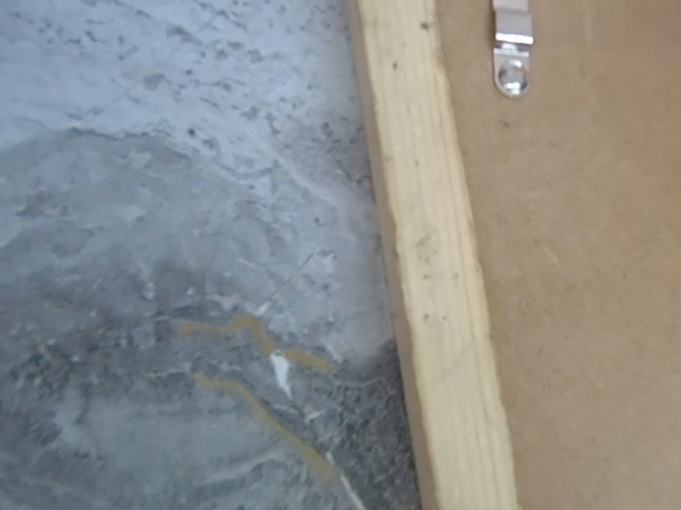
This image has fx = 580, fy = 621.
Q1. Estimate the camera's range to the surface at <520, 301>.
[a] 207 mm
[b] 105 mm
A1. b

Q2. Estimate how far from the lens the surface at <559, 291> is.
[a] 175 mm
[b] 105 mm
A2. b

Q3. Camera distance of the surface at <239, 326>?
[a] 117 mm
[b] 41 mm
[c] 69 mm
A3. a

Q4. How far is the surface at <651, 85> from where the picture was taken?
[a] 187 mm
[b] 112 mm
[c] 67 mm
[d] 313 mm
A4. b

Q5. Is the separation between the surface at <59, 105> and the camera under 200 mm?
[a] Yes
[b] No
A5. a

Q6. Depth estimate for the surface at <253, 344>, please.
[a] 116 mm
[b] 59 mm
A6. a

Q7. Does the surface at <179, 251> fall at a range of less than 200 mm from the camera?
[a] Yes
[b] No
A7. a

